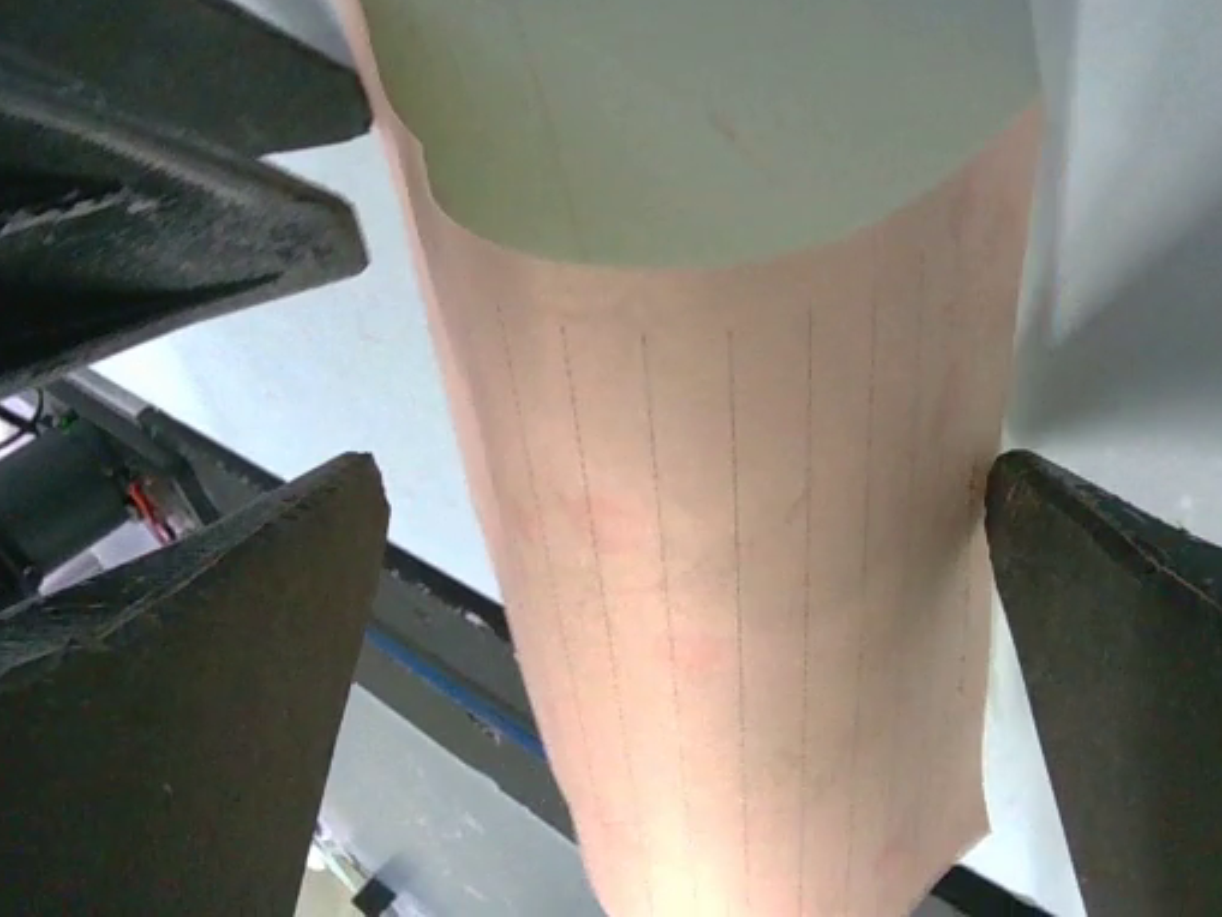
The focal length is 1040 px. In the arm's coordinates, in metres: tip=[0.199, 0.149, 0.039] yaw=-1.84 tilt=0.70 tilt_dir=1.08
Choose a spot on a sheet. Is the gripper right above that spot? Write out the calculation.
Sheet: at (764, 558)
Going straight down, the gripper lands at: (681, 464)
Offset right in the image ~ 0.018 m
Offset up in the image ~ -0.002 m
Image right, in the arm's axes = (cos(yaw), sin(yaw)) = (cos(-1.84), sin(-1.84)) = (-0.266, -0.964)
Image up, in the arm's axes = (-sin(yaw), cos(yaw)) = (0.964, -0.266)
Move = offset right * image right + offset up * image up = 0.018 * (-0.266, -0.964) + (-0.002) * (0.964, -0.266) = (-0.007, -0.017) m
New position = tip + move = (0.199, 0.149) + (-0.007, -0.017) = (0.192, 0.132) m
Length of the move = sqrt((-0.007)**2 + (-0.017)**2) = 0.018 m
Lined up (within 0.02 m)? 0.018 < 0.02, so yes
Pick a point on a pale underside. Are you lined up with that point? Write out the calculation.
Pale underside: at (692, 6)
Going straight down, the gripper lands at: (681, 464)
Offset right in the image ~ -0.025 m
Offset up in the image ~ 0.051 m
Image right, in the arm's axes = (cos(yaw), sin(yaw)) = (cos(-1.84), sin(-1.84)) = (-0.266, -0.964)
Image up, in the arm's axes = (-sin(yaw), cos(yaw)) = (0.964, -0.266)
Move = offset right * image right + offset up * image up = -0.025 * (-0.266, -0.964) + 0.051 * (0.964, -0.266) = (0.056, 0.011) m
New position = tip + move = (0.199, 0.149) + (0.056, 0.011) = (0.255, 0.160) m
Length of the move = sqrt(0.056**2 + 0.011**2) = 0.057 m
Lined up (within 0.02 m)? 0.057 >= 0.02, so no
